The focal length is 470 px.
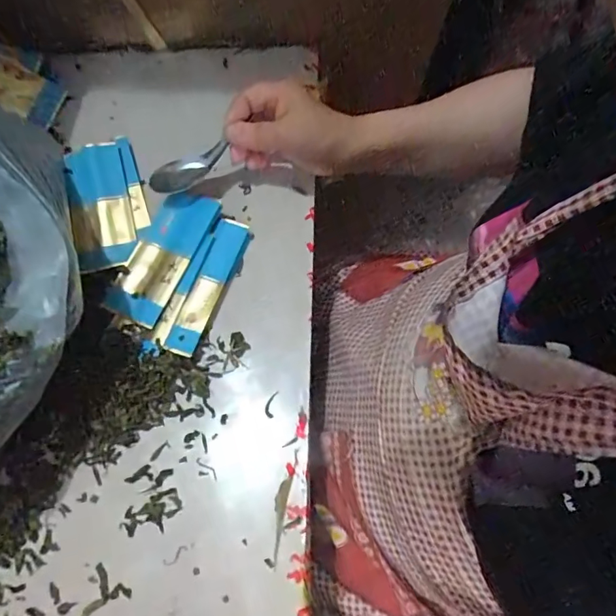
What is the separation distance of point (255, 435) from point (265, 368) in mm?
54

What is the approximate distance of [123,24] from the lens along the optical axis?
49.0 centimetres

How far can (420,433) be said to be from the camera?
30.8 centimetres

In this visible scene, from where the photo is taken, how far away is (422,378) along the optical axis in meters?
0.32

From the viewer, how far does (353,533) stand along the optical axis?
400mm

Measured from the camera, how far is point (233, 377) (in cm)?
38.2

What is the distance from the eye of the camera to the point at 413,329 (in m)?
0.35

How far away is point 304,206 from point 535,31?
24.2 centimetres

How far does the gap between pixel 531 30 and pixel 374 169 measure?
0.551 ft

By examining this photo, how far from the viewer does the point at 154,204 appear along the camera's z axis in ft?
1.47

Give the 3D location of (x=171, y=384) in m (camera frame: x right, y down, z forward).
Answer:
(-0.111, 0.062, 0.378)

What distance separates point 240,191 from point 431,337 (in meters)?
0.24

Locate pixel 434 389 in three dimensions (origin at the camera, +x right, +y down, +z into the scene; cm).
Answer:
(8.2, 5.2, 30.2)

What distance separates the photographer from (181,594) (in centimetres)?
32.5

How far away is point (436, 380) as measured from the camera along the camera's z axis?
300 millimetres

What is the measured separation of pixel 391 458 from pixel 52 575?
0.26 m

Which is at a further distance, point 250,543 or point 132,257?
point 132,257

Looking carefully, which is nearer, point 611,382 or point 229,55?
point 611,382

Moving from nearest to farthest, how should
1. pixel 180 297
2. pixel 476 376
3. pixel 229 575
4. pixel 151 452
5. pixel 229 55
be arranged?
pixel 476 376 < pixel 229 575 < pixel 151 452 < pixel 180 297 < pixel 229 55

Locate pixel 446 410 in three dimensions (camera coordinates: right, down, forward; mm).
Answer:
(87, 64, 294)

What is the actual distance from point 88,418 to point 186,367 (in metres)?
0.09

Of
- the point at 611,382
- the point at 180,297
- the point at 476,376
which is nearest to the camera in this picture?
the point at 611,382

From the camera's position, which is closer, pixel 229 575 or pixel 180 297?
pixel 229 575
